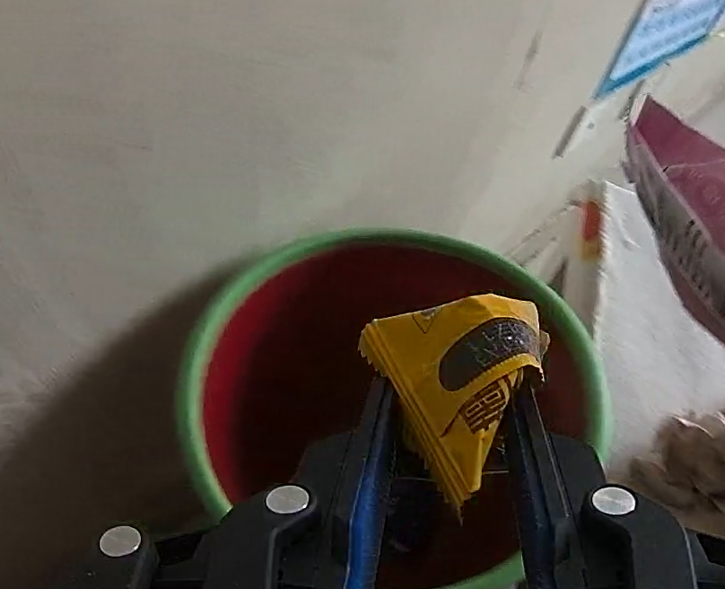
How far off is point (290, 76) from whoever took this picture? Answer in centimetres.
Its depth is about 26.4 cm.
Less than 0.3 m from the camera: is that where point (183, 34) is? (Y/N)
Y
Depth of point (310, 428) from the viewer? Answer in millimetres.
The depth is 485 mm.
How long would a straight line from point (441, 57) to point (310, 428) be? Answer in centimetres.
I'd say 32.7 cm.
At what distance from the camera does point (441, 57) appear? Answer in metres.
I'd say 0.334 m.
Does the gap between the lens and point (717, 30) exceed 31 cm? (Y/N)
Y
